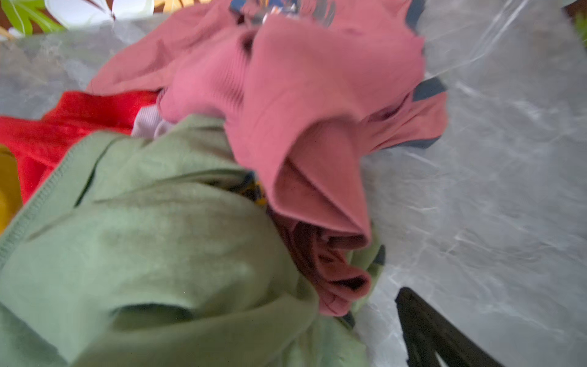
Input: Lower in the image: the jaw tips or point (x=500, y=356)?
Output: point (x=500, y=356)
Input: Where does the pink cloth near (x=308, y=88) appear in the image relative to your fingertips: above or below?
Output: above
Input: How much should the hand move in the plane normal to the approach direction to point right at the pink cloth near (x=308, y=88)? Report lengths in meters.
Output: 0.006 right, 0.083 up
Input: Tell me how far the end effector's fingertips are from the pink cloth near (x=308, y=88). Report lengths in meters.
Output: 0.084
